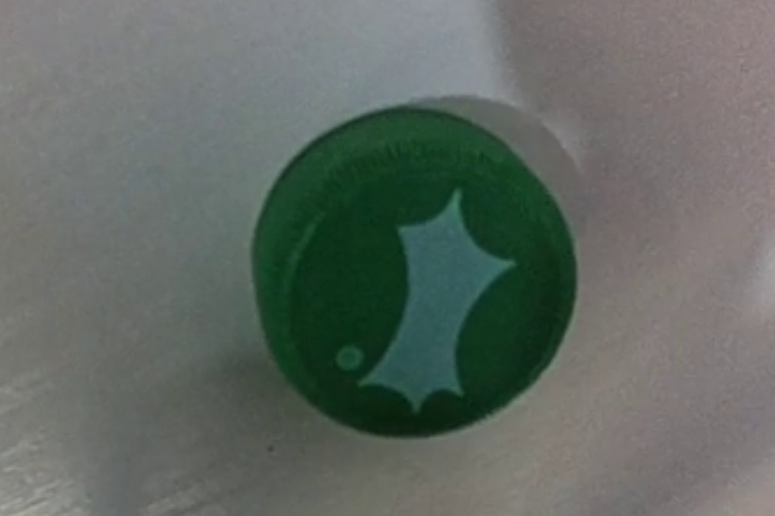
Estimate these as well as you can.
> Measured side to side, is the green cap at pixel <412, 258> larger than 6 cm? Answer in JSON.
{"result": false}
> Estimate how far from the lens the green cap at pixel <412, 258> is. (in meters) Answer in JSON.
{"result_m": 0.067}
